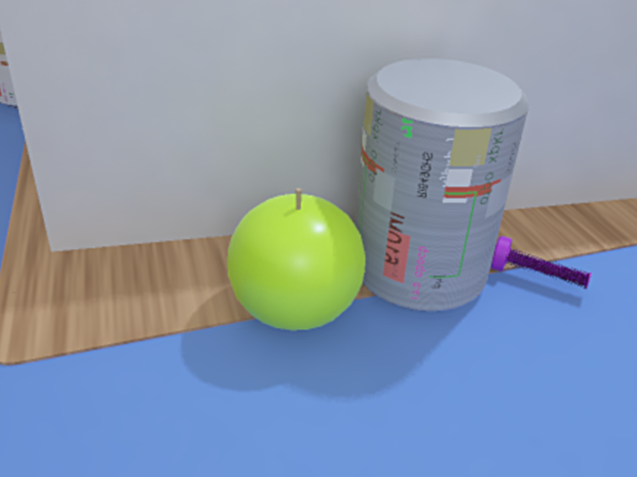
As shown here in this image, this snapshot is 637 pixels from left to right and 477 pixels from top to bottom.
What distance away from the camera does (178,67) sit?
0.291 meters

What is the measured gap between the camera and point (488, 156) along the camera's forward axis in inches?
10.13

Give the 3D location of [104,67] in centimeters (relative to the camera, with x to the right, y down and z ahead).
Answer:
(-10.1, -8.1, 28.4)

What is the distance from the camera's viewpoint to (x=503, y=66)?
328 millimetres

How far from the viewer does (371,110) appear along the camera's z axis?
0.269 m

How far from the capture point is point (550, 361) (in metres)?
0.292

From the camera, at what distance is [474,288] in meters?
0.308

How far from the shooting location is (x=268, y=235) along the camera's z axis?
0.872 ft

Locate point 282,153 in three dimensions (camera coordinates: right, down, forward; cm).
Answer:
(-2.0, -4.7, 33.2)

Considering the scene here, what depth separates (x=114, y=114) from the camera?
299 millimetres

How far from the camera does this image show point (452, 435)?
10.13 inches

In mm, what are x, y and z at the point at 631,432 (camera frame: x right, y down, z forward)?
(131, 81, 262)

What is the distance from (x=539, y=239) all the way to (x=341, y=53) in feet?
0.547

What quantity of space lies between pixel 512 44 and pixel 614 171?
12.9 cm
